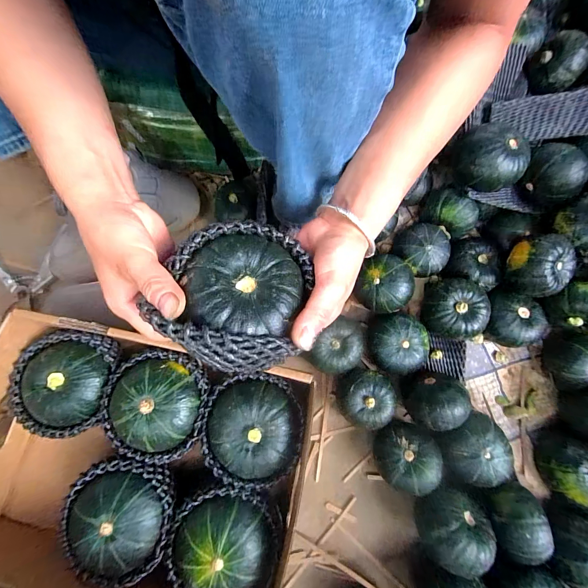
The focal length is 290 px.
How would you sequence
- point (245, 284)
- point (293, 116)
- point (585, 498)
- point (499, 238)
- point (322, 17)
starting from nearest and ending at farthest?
point (322, 17), point (293, 116), point (245, 284), point (585, 498), point (499, 238)

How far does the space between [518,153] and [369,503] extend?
551 millimetres

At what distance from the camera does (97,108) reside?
246 millimetres

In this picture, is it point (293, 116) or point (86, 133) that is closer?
point (293, 116)

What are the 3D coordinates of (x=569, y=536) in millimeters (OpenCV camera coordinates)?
(363, 320, 385)

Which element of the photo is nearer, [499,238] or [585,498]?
[585,498]

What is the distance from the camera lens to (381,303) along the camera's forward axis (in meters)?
0.45

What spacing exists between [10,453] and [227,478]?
27.1cm

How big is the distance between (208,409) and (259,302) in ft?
0.59

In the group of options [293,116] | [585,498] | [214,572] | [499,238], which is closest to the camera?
[293,116]

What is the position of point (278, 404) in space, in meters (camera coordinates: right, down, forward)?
(-0.016, 0.119, 0.313)

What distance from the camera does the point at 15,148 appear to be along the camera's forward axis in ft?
1.14

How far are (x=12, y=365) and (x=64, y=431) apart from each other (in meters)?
0.10

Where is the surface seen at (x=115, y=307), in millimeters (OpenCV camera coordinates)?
(-144, 11, 236)

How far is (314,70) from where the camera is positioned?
14.4 cm

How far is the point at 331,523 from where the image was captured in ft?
1.44

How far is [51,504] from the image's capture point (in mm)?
382

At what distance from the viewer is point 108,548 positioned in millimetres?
284

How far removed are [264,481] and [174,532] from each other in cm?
10.7

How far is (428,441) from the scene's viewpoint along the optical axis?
1.359 ft

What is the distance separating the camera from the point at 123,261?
0.21 metres

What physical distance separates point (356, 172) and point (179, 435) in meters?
0.32

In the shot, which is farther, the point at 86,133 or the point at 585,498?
the point at 585,498
